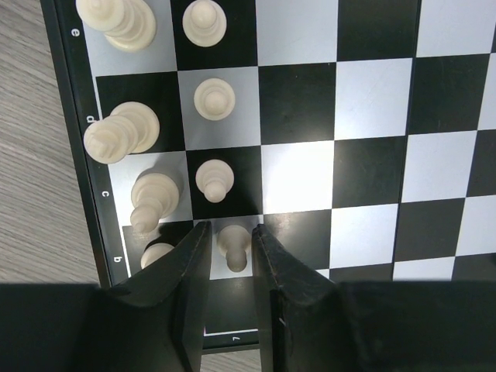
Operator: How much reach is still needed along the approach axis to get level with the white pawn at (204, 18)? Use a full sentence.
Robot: Projected onto the approach axis, the distance from the fingertips to the white pawn at (204, 18) comes to 4.0 cm.
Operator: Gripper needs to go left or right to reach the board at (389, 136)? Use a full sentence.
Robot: Relative to my fingers, the board at (389, 136) is on my right.
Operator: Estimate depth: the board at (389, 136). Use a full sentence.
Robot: The distance from the camera to the board at (389, 136) is 14.4 cm.
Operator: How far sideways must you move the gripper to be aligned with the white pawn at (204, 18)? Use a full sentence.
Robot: The side offset from the fingertips to the white pawn at (204, 18) works out to 0.8 cm left.
